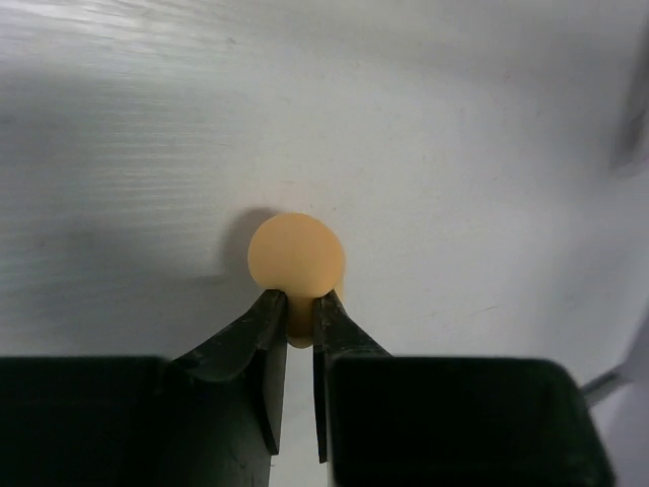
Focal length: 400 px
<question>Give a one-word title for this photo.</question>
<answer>Grasp</answer>
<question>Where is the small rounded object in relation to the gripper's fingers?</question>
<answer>The rounded object is between the tips of the gripper's two fingers.</answer>
<question>Pick the farther one: the point at (238, 81) or the table at (455, 152). Reply in plain English.</question>
<answer>Farther: the table at (455, 152)</answer>
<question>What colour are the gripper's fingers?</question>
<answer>Black</answer>
